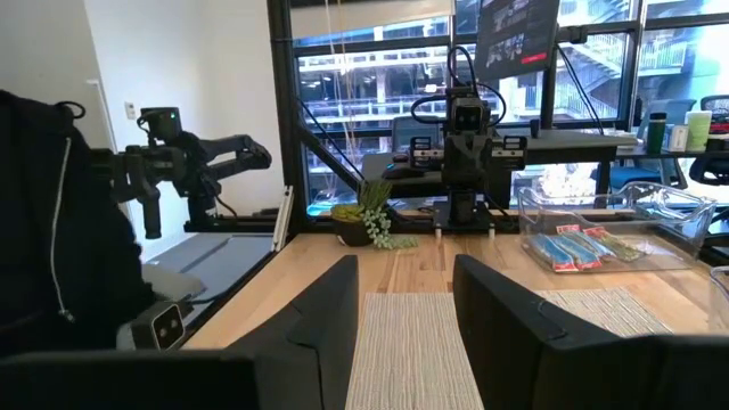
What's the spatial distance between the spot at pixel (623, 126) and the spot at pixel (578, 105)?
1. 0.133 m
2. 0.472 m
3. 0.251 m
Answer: 2. 0.472 m
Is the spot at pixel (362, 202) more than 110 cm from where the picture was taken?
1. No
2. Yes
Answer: 1. No
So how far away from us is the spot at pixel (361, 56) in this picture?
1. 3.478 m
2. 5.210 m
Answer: 1. 3.478 m
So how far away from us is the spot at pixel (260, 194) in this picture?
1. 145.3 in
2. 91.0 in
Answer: 1. 145.3 in
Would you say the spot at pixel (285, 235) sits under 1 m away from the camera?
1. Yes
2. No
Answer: 1. Yes
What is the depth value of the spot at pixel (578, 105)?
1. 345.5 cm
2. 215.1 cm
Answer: 1. 345.5 cm
